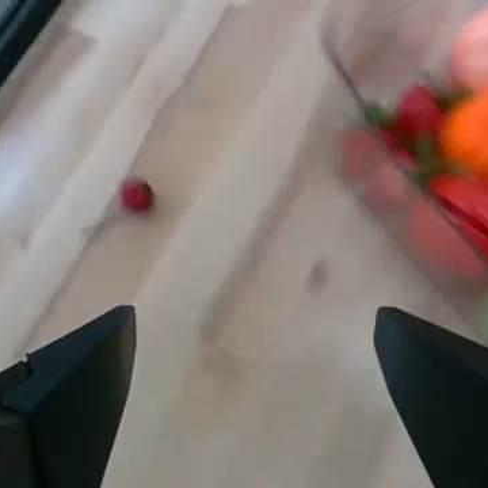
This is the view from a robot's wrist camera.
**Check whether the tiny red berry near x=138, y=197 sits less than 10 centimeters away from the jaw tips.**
nope

